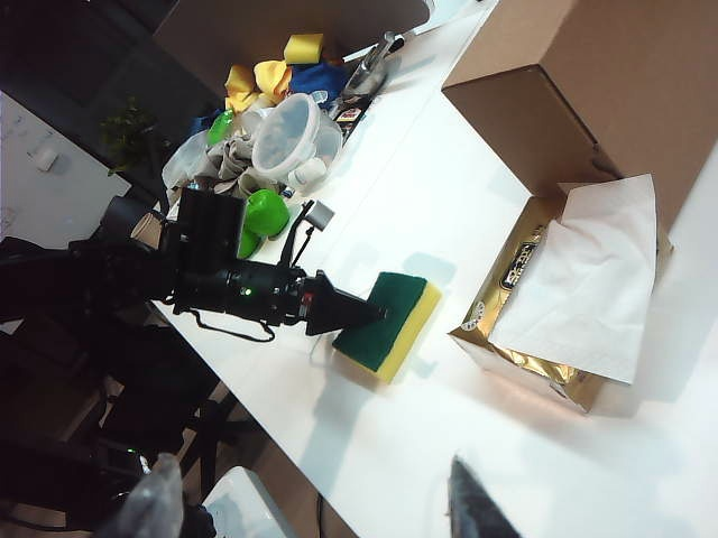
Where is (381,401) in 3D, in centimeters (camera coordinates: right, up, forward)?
(1.5, -12.6, 47.7)

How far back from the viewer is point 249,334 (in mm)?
755

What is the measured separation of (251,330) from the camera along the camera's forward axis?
757mm

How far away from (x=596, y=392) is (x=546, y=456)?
0.05 metres

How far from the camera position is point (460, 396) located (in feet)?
1.36

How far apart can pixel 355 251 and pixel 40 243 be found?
11.469 ft

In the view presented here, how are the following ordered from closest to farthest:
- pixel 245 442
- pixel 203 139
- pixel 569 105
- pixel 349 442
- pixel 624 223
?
pixel 569 105 < pixel 624 223 < pixel 349 442 < pixel 203 139 < pixel 245 442

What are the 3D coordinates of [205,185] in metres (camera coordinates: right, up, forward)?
(-0.327, 0.168, 1.046)

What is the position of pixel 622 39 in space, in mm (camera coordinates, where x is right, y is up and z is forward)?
(155, 137, 309)

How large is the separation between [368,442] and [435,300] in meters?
0.15

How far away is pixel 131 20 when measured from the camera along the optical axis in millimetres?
3498

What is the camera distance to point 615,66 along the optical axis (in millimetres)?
310

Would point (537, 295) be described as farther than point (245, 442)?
No

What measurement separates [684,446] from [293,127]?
810 millimetres

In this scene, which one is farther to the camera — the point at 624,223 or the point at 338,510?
the point at 338,510

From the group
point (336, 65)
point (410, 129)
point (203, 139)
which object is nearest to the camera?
point (410, 129)

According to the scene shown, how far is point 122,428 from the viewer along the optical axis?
5.816 ft

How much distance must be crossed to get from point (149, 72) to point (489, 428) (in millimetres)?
3886

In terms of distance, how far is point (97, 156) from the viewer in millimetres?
3510

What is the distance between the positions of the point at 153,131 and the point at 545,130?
1.48m

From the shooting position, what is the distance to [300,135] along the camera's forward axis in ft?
3.11

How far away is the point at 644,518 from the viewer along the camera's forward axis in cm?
28.1

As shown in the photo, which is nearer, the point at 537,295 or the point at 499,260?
the point at 537,295
